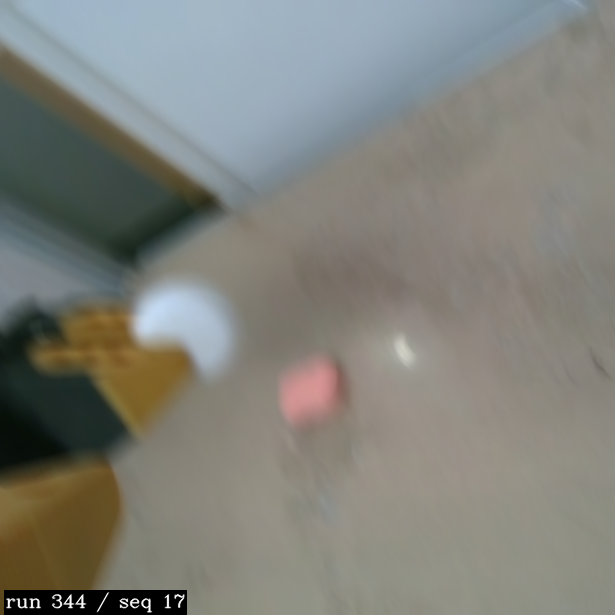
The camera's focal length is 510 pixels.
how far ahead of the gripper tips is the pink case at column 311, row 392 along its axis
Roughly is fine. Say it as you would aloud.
two hundred sixty-five millimetres

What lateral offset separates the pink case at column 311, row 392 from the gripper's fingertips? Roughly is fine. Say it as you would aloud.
left by fifty millimetres

